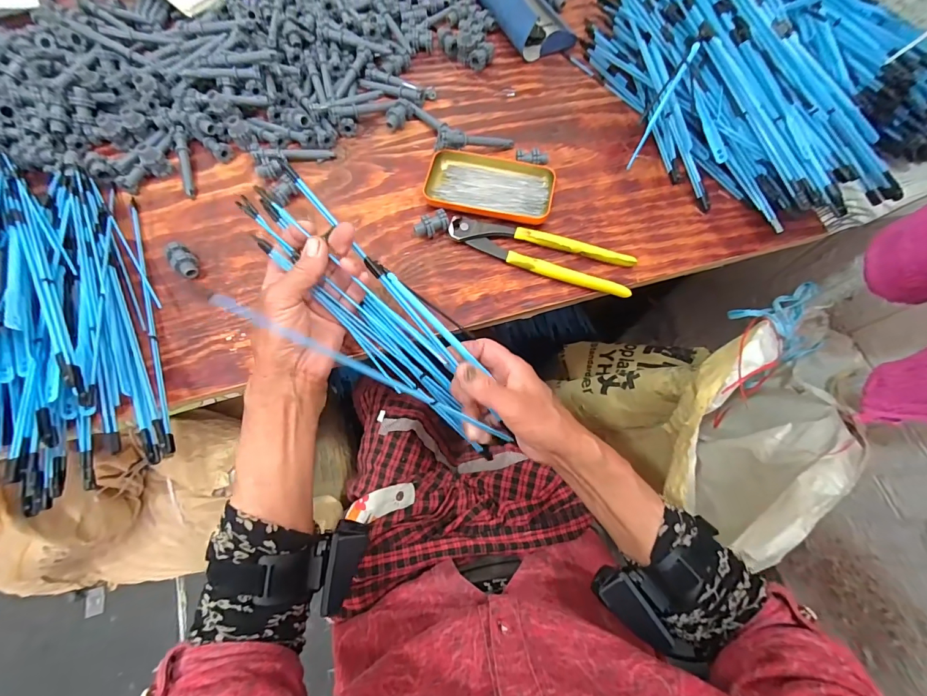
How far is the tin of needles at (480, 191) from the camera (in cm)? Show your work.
Opposite edges: (427, 174), (552, 198)
Real span parallel to the image plane ≈ 14.8 cm
Span in the image = √((552 - 427)² + (198 - 174)²) = 127 px
Focal length ≈ 390 px
Distance from the camera = focal length · real span / span in the image = 390 · 14.8 / 127 = 45.4 cm
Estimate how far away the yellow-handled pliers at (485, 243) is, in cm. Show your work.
Opposite edges: (449, 236), (628, 288)
Real span parallel to the image plane ≈ 20.2 cm
Span in the image = √((628 - 449)² + (288 - 236)²) = 186 px
Distance from the camera = focal length · real span / span in the image = 390 · 20.2 / 186 = 42.4 cm
